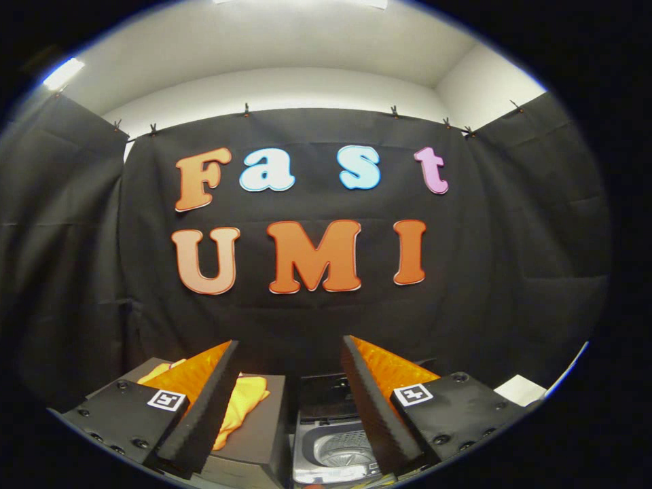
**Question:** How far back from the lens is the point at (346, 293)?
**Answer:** 87.8 cm.

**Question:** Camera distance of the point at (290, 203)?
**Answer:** 86.6 cm.

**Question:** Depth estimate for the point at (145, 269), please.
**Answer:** 72.2 cm.

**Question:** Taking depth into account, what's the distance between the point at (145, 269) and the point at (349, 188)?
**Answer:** 100.4 cm.

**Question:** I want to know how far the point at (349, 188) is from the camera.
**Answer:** 91.4 cm.

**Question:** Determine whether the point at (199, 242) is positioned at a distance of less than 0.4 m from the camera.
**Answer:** No.

